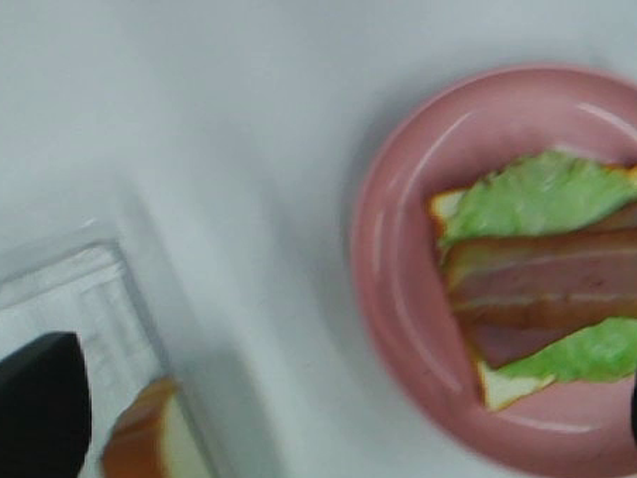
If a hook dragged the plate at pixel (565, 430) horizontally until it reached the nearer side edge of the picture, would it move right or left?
right
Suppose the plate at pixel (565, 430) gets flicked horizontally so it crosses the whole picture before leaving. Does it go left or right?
left
